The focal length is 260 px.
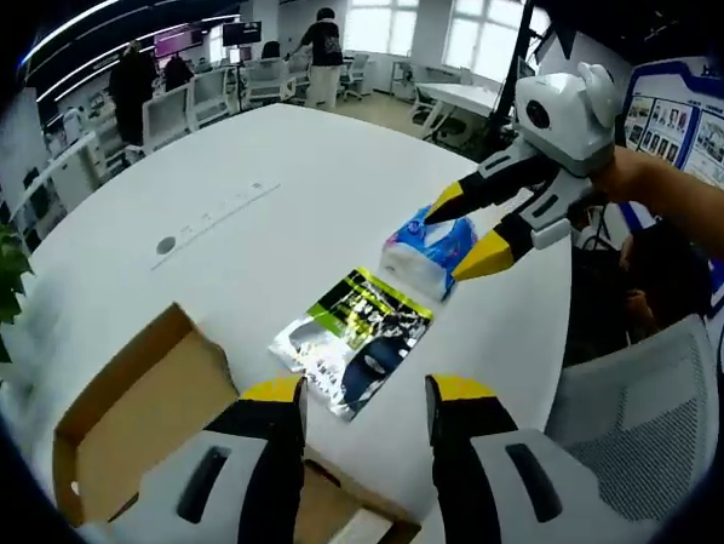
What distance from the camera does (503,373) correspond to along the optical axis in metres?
0.253

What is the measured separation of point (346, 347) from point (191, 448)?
22.2cm

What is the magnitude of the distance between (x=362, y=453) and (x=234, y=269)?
276 mm

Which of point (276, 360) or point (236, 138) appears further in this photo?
point (236, 138)

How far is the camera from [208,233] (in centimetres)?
36.2

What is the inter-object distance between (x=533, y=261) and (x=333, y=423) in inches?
15.90

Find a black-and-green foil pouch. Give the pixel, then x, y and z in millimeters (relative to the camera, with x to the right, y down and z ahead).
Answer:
(352, 339), at (-10, 73, 270)

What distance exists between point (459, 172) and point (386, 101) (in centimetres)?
432.6

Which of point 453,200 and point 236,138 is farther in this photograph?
point 236,138

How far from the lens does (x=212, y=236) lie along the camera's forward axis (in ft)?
1.173

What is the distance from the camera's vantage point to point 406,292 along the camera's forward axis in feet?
1.057

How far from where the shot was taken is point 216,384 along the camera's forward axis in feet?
0.705

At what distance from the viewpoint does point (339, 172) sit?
1.637ft

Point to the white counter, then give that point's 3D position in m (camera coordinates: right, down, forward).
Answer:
[275,182], at (-0.172, -0.176, 0.464)

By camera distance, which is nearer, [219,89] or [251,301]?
[251,301]

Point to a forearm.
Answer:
(685, 205)

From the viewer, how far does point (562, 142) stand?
0.117 m

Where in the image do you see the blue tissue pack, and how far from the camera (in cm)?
(432, 244), 29.7 cm

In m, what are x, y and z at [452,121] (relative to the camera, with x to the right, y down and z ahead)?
(0.864, -1.442, 2.046)

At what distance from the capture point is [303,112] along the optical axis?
79.8 cm

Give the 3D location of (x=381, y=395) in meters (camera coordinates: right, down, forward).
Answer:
(0.020, 0.125, 0.237)
